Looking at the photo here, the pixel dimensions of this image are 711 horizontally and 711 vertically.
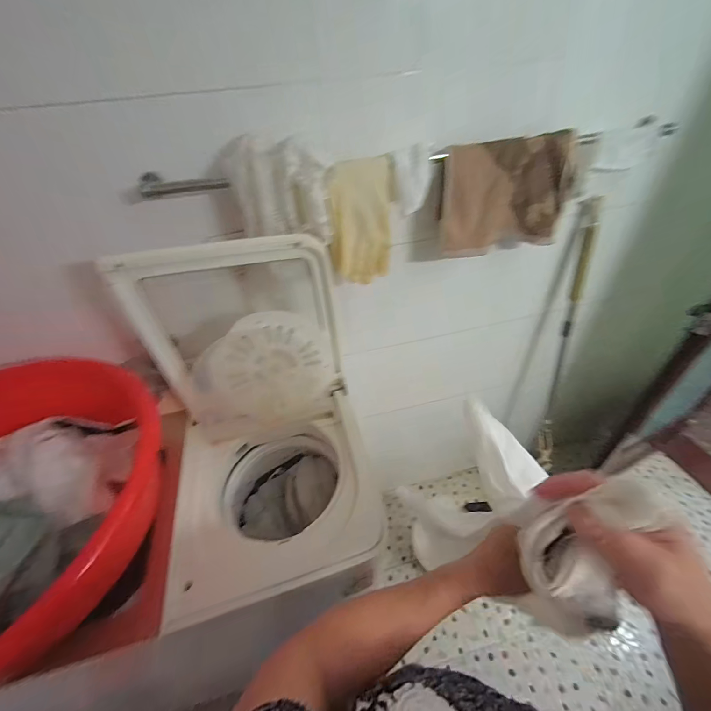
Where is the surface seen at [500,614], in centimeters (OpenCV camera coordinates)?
(50.3, 90.2, 110.8)

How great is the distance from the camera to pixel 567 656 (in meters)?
1.027

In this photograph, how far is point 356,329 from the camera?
784 millimetres

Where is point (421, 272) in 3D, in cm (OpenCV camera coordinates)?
(15.8, -20.0, 76.5)

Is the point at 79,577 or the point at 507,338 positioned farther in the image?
the point at 507,338

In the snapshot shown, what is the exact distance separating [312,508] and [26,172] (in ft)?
3.691

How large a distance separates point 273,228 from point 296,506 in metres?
0.593

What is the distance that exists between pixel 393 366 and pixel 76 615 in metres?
0.662

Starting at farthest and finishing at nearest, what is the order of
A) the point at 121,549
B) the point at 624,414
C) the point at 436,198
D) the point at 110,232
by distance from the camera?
the point at 624,414, the point at 110,232, the point at 436,198, the point at 121,549

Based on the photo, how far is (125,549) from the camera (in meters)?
0.449

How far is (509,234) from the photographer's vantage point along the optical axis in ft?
2.258

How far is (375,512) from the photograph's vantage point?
0.585 meters

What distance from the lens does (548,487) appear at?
0.258m

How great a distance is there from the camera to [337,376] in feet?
2.447

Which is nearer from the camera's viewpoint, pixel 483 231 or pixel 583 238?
pixel 483 231

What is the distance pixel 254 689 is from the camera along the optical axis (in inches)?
11.10

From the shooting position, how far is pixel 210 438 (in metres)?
0.698

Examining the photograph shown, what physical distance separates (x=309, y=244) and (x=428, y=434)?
51.1 centimetres

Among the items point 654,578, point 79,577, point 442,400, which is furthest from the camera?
point 442,400

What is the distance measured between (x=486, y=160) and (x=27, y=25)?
1172 mm

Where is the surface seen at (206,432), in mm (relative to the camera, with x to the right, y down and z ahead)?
(-326, 168, 697)

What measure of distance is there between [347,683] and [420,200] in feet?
2.210

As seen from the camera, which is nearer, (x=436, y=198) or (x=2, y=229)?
(x=436, y=198)
